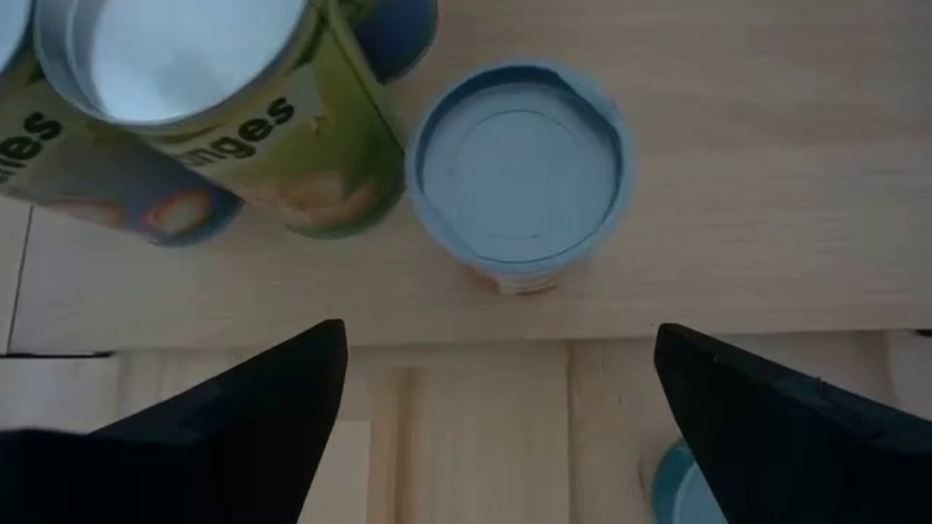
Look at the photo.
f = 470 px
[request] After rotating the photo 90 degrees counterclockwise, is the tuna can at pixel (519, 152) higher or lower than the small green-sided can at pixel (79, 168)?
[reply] Higher.
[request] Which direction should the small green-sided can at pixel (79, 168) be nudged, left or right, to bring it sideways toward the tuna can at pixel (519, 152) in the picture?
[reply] Right.
